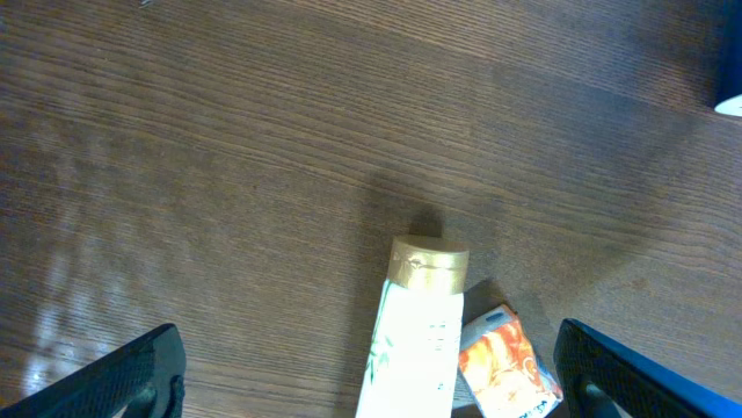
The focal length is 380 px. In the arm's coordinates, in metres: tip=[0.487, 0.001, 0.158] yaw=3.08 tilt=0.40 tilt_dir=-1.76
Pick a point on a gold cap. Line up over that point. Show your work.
Gold cap: at (429, 261)
Spot straight below the gripper: (357, 243)
Gap right in the image ≈ 0.040 m
Gap up in the image ≈ -0.004 m
Image right, in the arm's axes = (cos(yaw), sin(yaw)) = (cos(3.08), sin(3.08)) = (-0.998, 0.062)
Image up, in the arm's axes = (-sin(yaw), cos(yaw)) = (-0.062, -0.998)
Move = gap right × image right + gap up × image up = 0.040 × (-0.998, 0.062) + (-0.004) × (-0.062, -0.998) = (-0.040, 0.006) m
New position = tip + move = (0.487, 0.001) + (-0.040, 0.006) = (0.447, 0.007) m
Distance to move = √((-0.040)² + 0.006²) = 0.040 m
Already lined up (within 0.02 m)? 0.040 ≥ 0.02, so no
